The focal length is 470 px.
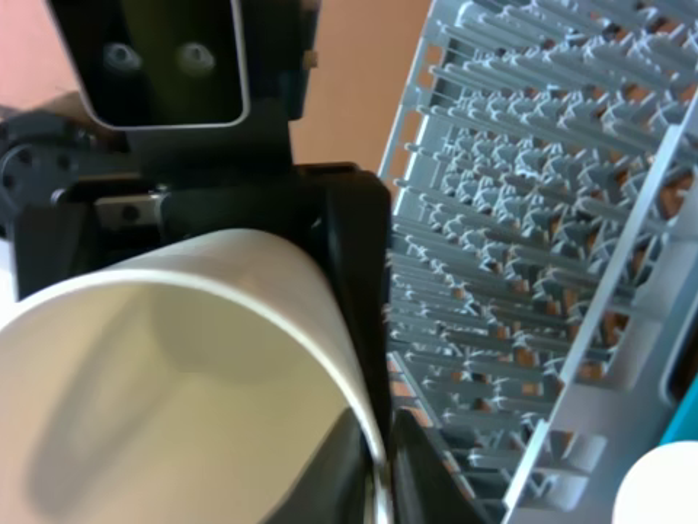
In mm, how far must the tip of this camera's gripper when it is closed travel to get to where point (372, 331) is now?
31

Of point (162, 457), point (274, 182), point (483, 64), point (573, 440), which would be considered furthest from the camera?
point (483, 64)

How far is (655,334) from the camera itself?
0.28 meters

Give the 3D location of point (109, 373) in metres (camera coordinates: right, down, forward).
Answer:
(-0.057, 0.026, 0.115)

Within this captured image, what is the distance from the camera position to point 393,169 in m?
0.71

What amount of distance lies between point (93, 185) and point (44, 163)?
0.257ft

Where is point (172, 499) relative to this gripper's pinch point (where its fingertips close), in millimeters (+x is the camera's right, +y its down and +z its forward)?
(-48, 23, 22)

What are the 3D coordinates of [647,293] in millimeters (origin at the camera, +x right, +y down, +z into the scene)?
(183, 19, 277)

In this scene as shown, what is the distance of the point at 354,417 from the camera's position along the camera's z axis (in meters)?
0.09

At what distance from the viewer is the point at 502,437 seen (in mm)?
406

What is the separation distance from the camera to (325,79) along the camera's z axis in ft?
2.57

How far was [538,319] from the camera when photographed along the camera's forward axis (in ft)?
1.41

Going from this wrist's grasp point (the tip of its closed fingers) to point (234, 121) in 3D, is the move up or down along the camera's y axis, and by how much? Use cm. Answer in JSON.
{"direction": "up", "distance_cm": 7.6}

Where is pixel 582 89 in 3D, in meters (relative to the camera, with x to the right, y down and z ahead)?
(0.226, -0.167, 0.440)

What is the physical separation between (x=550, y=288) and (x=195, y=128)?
37.3 cm

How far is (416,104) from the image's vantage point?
0.68m

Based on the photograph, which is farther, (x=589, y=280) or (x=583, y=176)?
(x=583, y=176)

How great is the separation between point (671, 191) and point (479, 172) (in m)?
0.32

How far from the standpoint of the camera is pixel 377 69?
2.597ft

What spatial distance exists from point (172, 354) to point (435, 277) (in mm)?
511

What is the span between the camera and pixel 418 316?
55.4 centimetres

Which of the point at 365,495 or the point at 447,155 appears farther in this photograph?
the point at 447,155

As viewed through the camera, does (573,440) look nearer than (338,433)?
No

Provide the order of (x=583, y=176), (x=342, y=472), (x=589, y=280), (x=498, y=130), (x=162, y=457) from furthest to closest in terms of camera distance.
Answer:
(x=498, y=130) → (x=583, y=176) → (x=589, y=280) → (x=162, y=457) → (x=342, y=472)

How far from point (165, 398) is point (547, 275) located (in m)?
0.38

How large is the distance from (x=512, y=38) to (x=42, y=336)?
60.2 cm

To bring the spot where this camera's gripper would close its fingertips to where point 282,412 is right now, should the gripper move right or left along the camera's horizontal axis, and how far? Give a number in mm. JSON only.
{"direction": "left", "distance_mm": 24}
